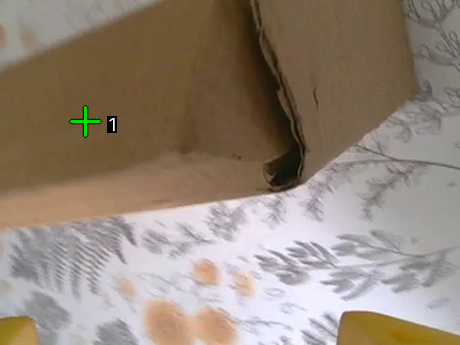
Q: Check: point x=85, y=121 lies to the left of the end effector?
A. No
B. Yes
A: B. Yes
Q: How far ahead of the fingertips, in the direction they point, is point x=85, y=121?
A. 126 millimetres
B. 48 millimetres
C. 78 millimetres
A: B. 48 millimetres
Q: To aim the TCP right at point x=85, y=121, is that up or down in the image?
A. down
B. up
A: B. up
